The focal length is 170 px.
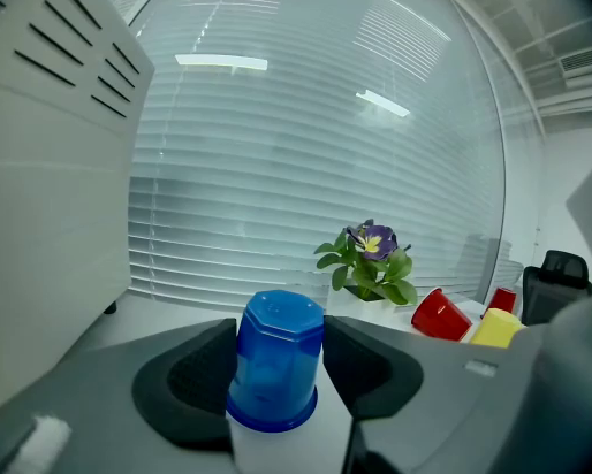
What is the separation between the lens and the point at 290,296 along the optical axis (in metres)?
0.10

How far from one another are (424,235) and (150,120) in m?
0.53

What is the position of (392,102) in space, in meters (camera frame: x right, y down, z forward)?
(0.187, -0.252, 0.257)

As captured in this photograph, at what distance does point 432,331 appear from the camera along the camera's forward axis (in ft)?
0.67

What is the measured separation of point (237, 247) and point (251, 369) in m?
0.18

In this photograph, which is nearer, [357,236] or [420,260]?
[357,236]

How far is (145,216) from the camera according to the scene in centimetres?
19.5

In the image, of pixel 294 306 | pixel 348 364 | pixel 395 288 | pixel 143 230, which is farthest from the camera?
pixel 143 230

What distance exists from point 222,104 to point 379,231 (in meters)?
0.27

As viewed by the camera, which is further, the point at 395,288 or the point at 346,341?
the point at 395,288

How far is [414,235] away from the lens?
1.023ft

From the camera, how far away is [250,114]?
208mm

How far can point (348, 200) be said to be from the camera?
26.5 centimetres

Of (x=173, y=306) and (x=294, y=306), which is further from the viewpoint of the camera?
(x=173, y=306)

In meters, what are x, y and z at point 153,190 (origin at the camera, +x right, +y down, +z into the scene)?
(-0.198, -0.065, 0.193)

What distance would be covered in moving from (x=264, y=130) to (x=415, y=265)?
37.6 centimetres

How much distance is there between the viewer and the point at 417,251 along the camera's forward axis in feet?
1.05

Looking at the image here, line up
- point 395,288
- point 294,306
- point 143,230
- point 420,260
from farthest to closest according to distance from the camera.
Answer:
point 420,260, point 143,230, point 395,288, point 294,306

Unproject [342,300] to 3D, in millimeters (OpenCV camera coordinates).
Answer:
(56, 76, 198)

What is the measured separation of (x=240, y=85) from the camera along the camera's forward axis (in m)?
0.20

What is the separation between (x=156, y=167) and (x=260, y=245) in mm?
189

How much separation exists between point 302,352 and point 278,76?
33.1 cm

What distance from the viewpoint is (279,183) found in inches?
9.27
